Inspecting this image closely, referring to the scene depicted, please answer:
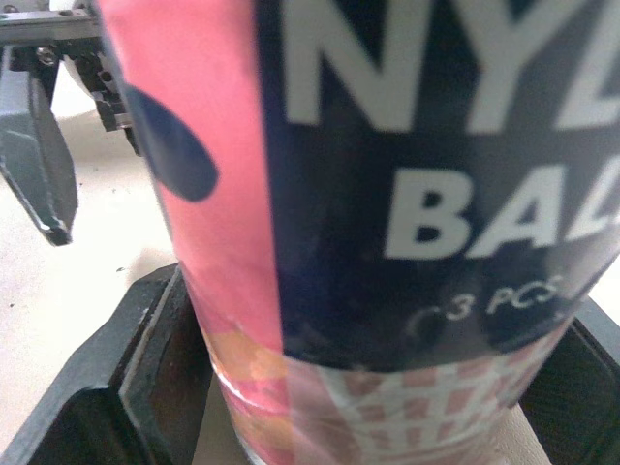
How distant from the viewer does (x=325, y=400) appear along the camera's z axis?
0.176 ft

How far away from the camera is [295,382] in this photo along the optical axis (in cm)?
5.3

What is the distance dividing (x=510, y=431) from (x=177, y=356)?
7.1cm

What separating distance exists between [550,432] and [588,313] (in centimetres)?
2.3

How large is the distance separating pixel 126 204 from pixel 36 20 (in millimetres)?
64

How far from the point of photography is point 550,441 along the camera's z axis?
6.7 cm

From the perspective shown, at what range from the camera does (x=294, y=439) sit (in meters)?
0.060

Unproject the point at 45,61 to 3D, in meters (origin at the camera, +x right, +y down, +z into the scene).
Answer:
(-0.080, -0.051, 0.112)

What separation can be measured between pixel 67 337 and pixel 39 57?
8.2 cm

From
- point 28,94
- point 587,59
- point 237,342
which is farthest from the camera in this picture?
point 28,94

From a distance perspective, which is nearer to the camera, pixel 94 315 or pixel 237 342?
pixel 237 342

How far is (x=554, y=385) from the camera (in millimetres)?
66

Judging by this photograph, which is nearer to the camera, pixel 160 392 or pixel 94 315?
pixel 160 392

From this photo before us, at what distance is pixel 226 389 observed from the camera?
0.211ft

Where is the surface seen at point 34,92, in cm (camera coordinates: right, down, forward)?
(-7.6, -3.9, 10.4)

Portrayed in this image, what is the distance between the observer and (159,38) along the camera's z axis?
38 mm

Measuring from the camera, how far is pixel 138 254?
0.123 m

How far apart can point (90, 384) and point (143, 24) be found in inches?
1.87

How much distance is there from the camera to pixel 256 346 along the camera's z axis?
0.053 m

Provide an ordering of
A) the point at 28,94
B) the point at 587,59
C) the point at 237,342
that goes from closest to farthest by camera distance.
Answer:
1. the point at 587,59
2. the point at 237,342
3. the point at 28,94

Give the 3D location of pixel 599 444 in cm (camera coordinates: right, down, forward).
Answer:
(4.6, 3.4, 6.0)

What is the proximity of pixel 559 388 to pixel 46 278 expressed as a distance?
0.134 m

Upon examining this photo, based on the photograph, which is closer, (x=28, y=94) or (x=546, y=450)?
(x=546, y=450)
